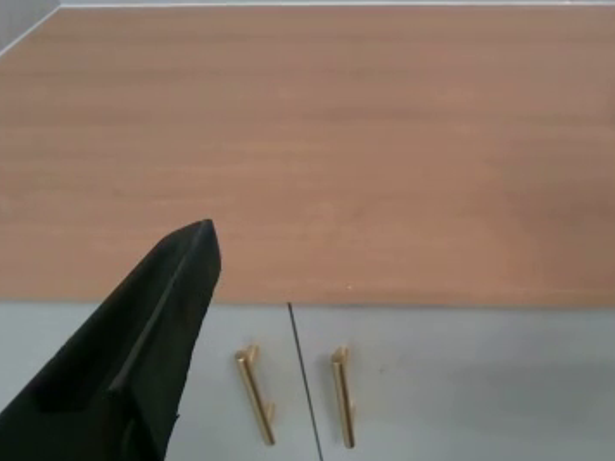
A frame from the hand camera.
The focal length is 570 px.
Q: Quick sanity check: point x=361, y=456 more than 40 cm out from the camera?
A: Yes.
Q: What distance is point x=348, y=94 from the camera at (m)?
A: 0.661 m.
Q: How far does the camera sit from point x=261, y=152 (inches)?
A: 22.7 in.
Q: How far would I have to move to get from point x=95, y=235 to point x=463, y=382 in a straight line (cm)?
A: 35.0 cm.
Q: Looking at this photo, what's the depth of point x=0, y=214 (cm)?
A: 53.7 cm.
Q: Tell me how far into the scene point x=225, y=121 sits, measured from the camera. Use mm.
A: 632 mm.
